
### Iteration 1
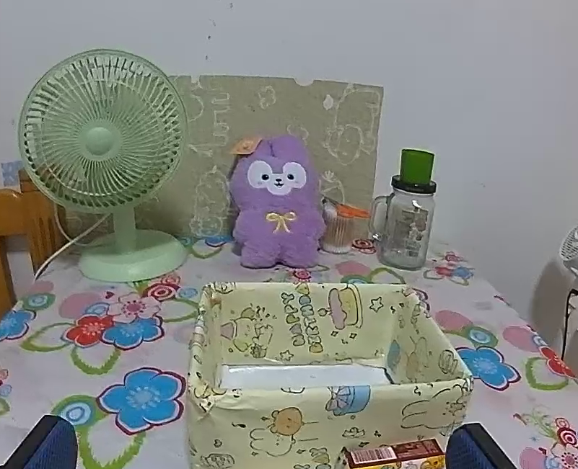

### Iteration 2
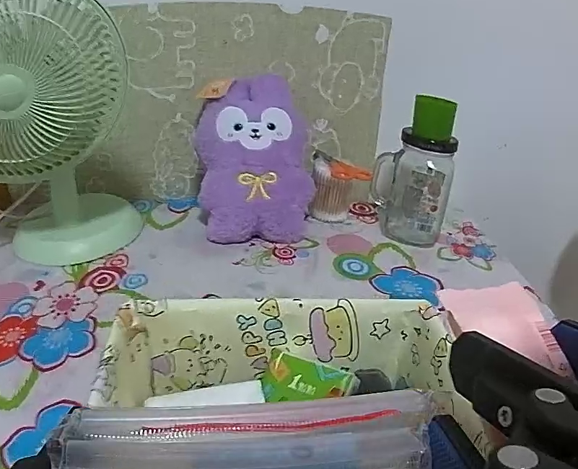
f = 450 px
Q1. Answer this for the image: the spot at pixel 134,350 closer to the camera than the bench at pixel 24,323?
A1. yes

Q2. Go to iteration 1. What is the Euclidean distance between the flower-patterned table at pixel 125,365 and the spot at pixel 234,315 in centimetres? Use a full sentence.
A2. The flower-patterned table at pixel 125,365 and the spot at pixel 234,315 sit about 13.5 cm from each other.

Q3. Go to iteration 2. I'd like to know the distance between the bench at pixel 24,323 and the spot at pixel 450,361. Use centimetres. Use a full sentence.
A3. The segment joining the bench at pixel 24,323 and the spot at pixel 450,361 has a length of 38.8 cm.

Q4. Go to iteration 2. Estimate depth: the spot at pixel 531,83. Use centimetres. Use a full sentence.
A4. From where the picture was taken, the spot at pixel 531,83 is about 62.3 cm away.

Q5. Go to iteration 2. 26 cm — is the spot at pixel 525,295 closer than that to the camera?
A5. yes

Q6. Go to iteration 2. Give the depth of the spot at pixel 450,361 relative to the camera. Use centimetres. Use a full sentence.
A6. The estimated depth of the spot at pixel 450,361 from the camera is 12.4 cm.

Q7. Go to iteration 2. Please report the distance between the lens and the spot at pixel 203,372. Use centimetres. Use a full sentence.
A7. From where the picture was taken, the spot at pixel 203,372 is about 27.0 cm away.

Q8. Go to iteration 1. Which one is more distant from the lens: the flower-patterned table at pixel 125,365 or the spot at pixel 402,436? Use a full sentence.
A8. In terms of distance to the camera, between the flower-patterned table at pixel 125,365 and the spot at pixel 402,436 the larger belongs to the flower-patterned table at pixel 125,365.

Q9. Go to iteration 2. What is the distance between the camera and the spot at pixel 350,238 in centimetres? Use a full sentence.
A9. The photo places the spot at pixel 350,238 at a depth of 56.0 cm.

